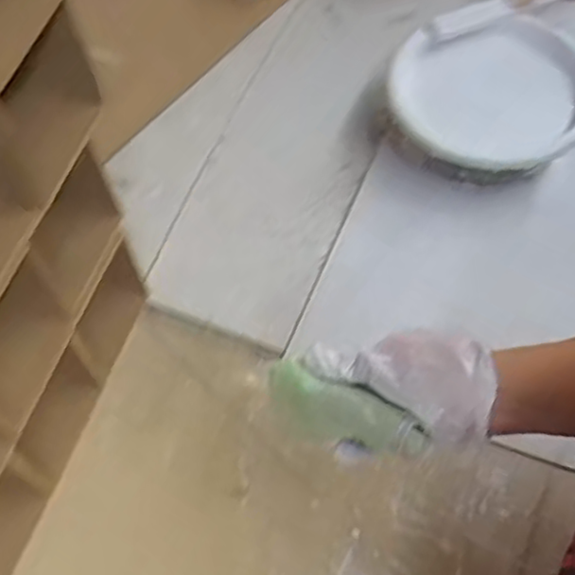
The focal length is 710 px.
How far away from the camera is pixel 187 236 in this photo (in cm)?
78.4

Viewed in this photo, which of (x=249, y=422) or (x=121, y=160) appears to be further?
(x=121, y=160)

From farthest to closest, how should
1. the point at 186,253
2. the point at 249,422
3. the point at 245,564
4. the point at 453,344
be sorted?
the point at 186,253 > the point at 249,422 > the point at 245,564 > the point at 453,344

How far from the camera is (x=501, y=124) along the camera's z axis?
3.058ft

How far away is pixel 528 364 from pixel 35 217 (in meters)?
0.37

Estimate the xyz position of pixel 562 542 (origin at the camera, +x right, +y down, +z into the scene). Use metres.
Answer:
(0.242, 0.225, 0.614)

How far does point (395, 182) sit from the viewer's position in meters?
0.75

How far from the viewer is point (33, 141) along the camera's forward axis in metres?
0.51

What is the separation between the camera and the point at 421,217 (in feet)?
2.55

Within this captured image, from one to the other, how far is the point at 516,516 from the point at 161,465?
32.3 cm

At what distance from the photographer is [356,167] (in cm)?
81.9

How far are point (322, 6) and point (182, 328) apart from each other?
477mm

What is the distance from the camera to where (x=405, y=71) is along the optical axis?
88.5 centimetres

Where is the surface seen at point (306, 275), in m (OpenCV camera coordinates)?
(0.021, -0.012, 0.769)

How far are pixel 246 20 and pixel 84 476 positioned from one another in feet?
2.50

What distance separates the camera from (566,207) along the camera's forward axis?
2.534ft

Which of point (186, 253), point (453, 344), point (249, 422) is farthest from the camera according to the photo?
point (186, 253)

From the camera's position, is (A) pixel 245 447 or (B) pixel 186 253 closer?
(A) pixel 245 447

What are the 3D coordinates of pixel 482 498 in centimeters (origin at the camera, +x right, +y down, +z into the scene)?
(17.4, 18.9, 62.5)

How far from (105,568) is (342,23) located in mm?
729

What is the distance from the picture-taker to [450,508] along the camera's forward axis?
620mm

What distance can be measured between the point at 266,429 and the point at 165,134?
0.37 meters
